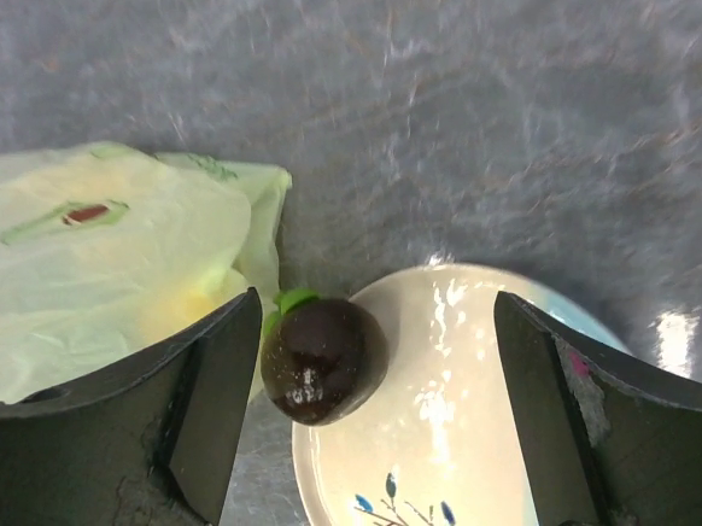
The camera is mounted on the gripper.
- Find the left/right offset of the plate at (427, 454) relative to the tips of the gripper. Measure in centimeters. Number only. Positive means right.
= +2.6
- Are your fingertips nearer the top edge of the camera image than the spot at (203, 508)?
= yes
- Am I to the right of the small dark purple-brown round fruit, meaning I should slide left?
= yes
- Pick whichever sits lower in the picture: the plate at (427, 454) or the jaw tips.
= the plate at (427, 454)
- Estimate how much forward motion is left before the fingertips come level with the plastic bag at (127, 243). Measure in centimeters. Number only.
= 6.0
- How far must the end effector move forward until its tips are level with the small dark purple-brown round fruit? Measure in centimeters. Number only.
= 2.3
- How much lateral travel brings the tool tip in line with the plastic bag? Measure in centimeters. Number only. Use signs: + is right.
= -11.8
